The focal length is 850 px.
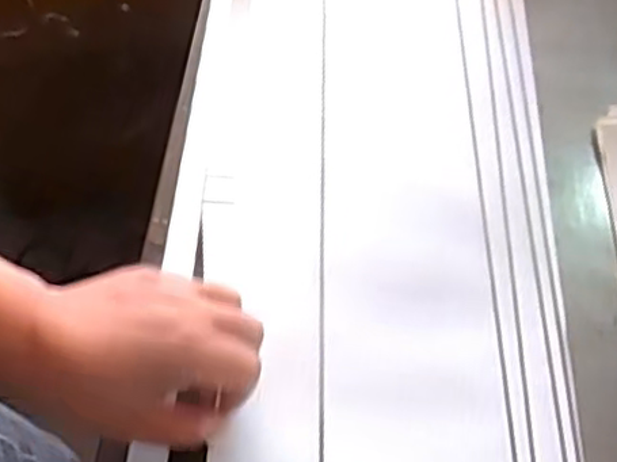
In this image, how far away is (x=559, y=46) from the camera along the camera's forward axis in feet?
2.08

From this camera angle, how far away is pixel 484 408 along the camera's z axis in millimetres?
474

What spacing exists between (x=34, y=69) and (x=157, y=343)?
874mm

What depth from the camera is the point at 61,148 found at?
4.217ft

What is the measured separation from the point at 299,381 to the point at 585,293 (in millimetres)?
178

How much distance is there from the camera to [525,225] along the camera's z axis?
0.54 meters

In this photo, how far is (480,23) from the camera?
2.030ft

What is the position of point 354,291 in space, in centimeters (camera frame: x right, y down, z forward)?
(2.7, 3.6, 51.3)

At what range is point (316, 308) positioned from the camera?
507 millimetres

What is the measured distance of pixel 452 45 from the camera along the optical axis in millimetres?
608

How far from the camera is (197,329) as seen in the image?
41.5 centimetres

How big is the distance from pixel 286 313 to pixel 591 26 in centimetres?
33.6

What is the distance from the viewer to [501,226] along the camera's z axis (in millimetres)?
533

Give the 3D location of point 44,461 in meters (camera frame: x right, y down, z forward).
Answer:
(-0.192, 0.166, 0.619)

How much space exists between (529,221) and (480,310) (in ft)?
0.24

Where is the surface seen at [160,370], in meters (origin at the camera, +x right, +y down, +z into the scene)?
(-0.071, 0.067, 0.410)
